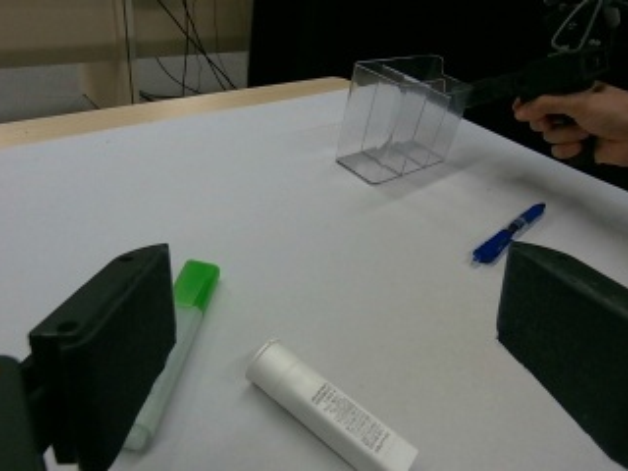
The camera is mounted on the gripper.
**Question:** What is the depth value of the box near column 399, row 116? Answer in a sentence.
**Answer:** From the lens, the box near column 399, row 116 is about 395 mm away.

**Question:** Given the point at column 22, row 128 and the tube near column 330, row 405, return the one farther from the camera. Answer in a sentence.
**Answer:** Of the two, the point at column 22, row 128 and the tube near column 330, row 405, the farther is the point at column 22, row 128.

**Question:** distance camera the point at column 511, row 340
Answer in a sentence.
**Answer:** The point at column 511, row 340 appears at a camera distance of 98 mm.

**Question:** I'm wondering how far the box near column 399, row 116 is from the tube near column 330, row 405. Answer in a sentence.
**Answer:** Measured in 3D, the distance from the tube near column 330, row 405 to the box near column 399, row 116 is 280 mm.

